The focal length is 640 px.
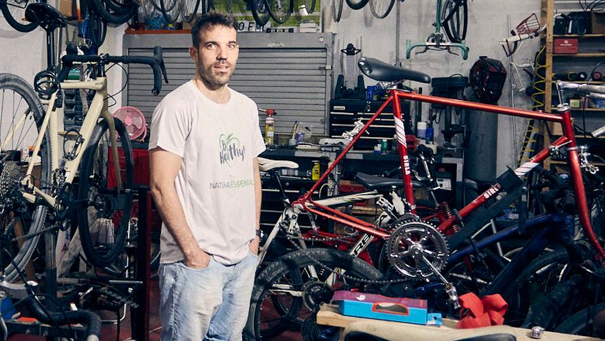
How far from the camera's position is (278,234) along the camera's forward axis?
3.98 metres

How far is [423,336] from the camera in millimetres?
1471

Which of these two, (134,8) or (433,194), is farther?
(134,8)

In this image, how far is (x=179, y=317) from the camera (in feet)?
7.45

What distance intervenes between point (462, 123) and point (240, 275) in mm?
3673

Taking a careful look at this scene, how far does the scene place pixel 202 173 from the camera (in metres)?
2.33

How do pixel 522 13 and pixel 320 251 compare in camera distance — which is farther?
pixel 522 13

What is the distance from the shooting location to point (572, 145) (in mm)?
3263

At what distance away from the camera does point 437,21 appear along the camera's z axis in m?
5.87

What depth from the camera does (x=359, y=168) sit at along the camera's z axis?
5.37m

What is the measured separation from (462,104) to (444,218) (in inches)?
35.4

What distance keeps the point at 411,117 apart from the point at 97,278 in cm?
325

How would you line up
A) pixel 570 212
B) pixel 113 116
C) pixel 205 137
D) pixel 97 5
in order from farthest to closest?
pixel 97 5
pixel 113 116
pixel 570 212
pixel 205 137

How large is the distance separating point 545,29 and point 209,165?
4.19 metres

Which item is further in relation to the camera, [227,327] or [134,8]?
[134,8]

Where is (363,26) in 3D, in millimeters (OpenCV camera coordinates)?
(550, -1381, 6151)

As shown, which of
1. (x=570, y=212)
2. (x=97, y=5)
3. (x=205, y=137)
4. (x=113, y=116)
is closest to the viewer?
(x=205, y=137)

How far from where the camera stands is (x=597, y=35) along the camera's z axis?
552 centimetres

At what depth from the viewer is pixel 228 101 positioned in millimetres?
2463

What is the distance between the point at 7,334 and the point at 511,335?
1.25m

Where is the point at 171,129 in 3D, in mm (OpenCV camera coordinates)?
(-479, -149, 2254)

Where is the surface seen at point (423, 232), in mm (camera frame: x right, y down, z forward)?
(626, 327, 3622)

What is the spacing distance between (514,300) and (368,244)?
0.84 meters
